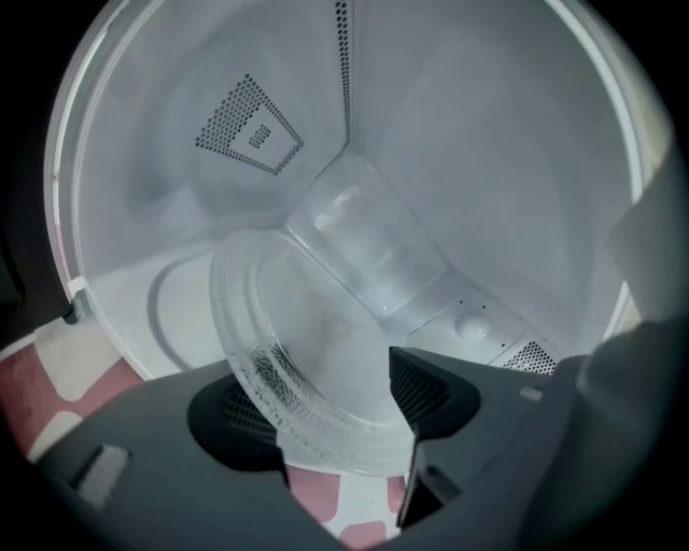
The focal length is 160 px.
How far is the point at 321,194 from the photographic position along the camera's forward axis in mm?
237

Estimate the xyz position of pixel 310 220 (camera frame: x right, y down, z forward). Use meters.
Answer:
(-0.049, -0.087, 0.253)

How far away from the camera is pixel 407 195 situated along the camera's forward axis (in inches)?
8.02

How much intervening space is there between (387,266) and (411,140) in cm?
19.1

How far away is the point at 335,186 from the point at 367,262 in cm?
13.2

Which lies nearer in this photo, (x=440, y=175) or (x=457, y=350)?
(x=440, y=175)

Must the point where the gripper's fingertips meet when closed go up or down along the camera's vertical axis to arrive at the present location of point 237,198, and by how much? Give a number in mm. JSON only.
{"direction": "up", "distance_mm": 130}

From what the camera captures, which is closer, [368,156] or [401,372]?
[401,372]

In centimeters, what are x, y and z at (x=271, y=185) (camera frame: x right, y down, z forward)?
(-8.4, -10.9, 17.7)

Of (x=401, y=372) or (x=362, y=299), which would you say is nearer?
(x=401, y=372)

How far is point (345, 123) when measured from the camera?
0.158m

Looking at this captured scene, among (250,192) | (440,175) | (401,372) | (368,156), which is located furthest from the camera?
(368,156)

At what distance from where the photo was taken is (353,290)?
28.5cm

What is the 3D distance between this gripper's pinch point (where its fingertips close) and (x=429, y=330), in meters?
0.151

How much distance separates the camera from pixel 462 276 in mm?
221

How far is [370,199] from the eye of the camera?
238 mm

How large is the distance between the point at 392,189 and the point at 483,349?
241 millimetres

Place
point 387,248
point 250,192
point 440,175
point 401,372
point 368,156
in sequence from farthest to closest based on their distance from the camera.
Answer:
point 387,248 → point 368,156 → point 250,192 → point 440,175 → point 401,372

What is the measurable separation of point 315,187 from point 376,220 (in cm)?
10.7

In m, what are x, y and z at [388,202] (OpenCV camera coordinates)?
(0.073, -0.111, 0.237)

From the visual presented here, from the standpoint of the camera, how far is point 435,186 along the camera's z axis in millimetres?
136

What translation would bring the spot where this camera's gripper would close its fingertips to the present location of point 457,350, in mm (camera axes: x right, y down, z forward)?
(126, 35, 45)

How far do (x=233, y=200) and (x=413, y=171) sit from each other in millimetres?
188

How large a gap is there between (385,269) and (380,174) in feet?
0.497

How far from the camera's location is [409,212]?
0.237m

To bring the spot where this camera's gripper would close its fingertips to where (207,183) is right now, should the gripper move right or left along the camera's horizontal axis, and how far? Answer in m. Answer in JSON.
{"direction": "left", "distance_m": 0.111}

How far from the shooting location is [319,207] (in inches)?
9.66
